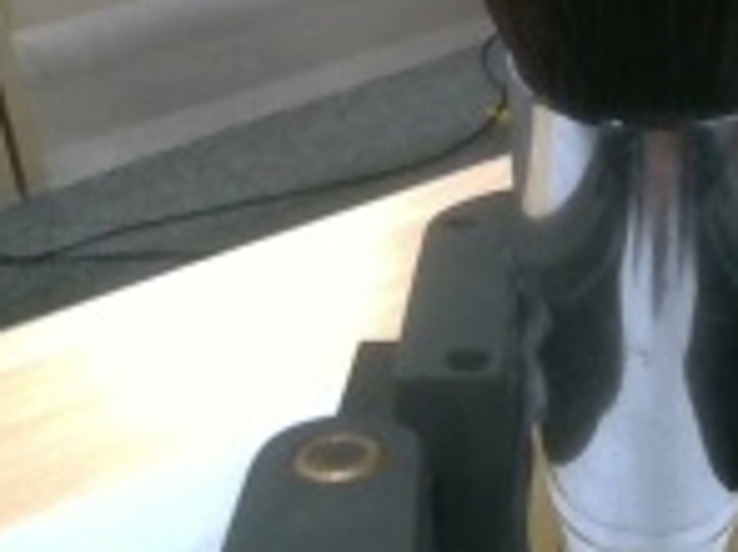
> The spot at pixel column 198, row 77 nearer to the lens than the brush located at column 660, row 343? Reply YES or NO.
NO
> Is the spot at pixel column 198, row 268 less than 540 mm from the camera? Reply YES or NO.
YES
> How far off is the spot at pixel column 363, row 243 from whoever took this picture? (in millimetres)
423 mm
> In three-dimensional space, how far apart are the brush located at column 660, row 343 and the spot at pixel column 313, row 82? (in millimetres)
1727 mm
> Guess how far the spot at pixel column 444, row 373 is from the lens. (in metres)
0.076 m
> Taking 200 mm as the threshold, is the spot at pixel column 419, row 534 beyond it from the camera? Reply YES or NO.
NO
